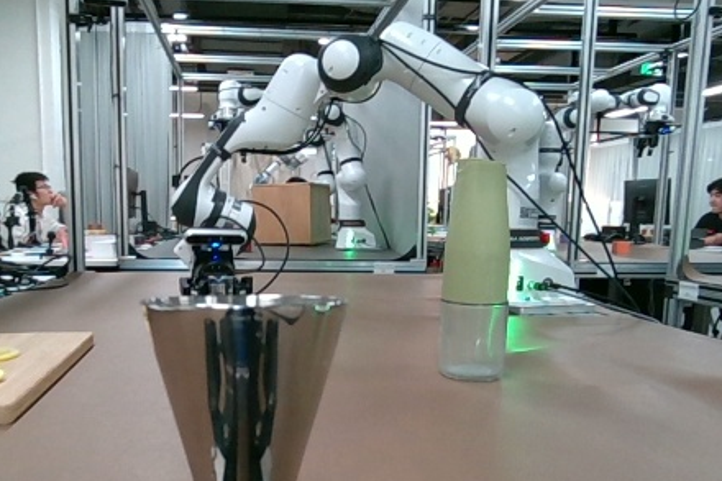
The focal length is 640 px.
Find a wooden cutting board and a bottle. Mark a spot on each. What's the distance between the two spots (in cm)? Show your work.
Wooden cutting board: pixel (46, 353), depth ≈ 71.9 cm
Bottle: pixel (473, 309), depth ≈ 67.0 cm
Gap across the image ≈ 47.1 cm
Depth gap = 71.9 - 67.0 = 4.9 cm
Straight-line distance = sqrt(gap across the image^2 + depth gap^2) = sqrt(47.1^2 + 4.9^2) = 47.4 cm
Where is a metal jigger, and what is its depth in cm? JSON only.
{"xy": [243, 361], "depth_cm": 11.3}
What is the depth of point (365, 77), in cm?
110.0
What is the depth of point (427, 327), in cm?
101.4
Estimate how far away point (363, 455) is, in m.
0.468
